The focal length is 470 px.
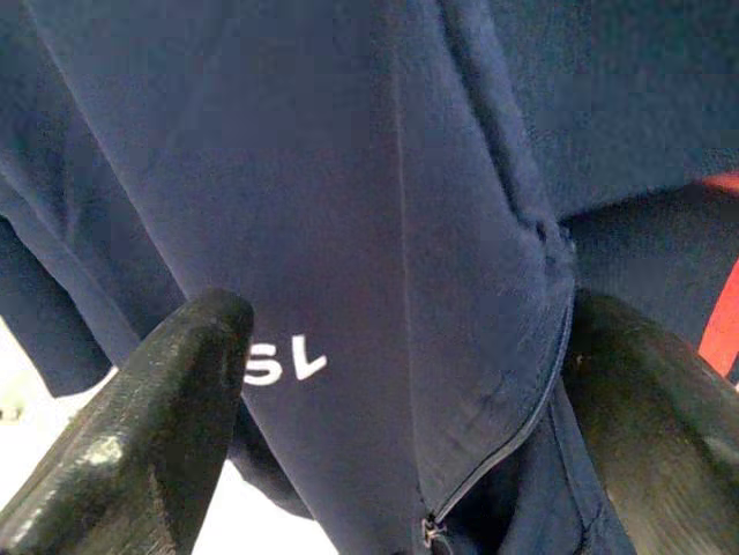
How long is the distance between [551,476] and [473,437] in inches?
1.29

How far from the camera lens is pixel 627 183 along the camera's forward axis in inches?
3.15

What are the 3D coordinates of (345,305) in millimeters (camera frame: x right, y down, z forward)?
(-7, 7, 125)

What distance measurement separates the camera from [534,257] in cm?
7.2

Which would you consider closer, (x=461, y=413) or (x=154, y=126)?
(x=461, y=413)

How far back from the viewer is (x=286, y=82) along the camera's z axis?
0.10 meters

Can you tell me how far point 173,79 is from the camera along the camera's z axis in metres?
0.11

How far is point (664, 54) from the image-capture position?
74 mm

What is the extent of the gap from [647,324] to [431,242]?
0.119ft

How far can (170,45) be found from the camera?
102 mm

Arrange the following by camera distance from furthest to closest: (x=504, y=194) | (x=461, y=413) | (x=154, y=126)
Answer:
(x=154, y=126)
(x=461, y=413)
(x=504, y=194)

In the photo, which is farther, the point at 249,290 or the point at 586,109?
the point at 249,290

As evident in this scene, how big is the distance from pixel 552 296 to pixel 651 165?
0.03 meters

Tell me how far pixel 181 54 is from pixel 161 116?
1.6cm

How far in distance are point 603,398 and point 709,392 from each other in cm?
1.8

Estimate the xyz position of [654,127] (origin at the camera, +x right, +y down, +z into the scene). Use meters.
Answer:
(0.047, -0.026, 0.078)

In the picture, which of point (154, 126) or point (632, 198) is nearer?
point (632, 198)

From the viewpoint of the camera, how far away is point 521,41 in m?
0.07

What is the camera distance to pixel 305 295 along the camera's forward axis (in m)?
0.12

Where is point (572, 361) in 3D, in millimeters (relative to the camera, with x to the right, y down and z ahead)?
(34, 14, 80)

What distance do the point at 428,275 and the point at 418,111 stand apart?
0.03 m

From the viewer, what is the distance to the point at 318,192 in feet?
0.35

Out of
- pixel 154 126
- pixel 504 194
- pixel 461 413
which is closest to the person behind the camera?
pixel 504 194
